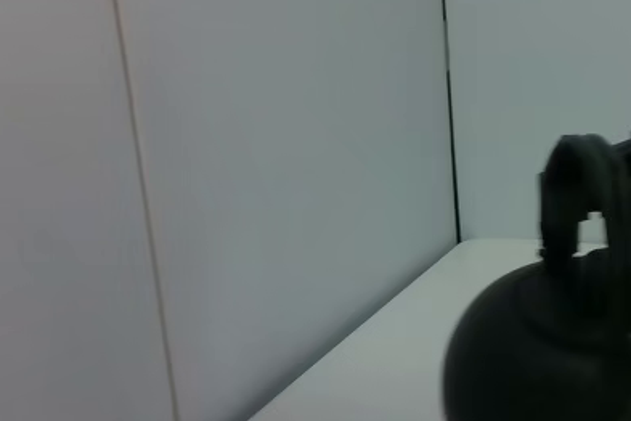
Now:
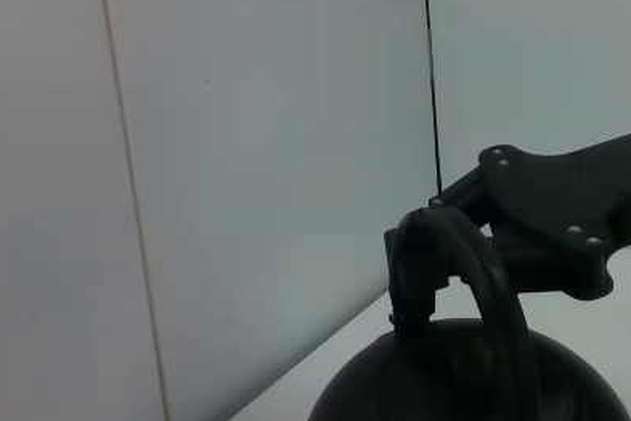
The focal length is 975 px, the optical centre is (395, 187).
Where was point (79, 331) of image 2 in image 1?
[88, 336]
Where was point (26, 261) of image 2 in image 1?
[35, 262]
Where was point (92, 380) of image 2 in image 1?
[101, 385]
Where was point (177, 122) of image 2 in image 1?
[191, 122]
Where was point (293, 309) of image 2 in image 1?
[305, 314]
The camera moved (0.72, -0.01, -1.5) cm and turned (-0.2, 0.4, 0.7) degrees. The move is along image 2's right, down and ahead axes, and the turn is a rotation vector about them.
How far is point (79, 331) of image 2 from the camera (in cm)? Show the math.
Same point in image 1: (88, 336)
Lens distortion: small
With the camera's turn undone = (88, 336) rotated by (0.2, -0.4, -0.7) degrees = (82, 337)
Shift in y = 337 − 331 = 6 px, too small to triangulate
Depth by eye ≈ 50.8 cm
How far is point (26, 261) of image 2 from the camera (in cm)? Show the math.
Same point in image 1: (35, 262)
Lens distortion: small
With the camera's turn undone = (35, 262) rotated by (0.2, -0.4, -0.7) degrees = (28, 263)
Shift in x = 28 − 26 = 2 px, too small to triangulate
Depth by eye ≈ 47.3 cm
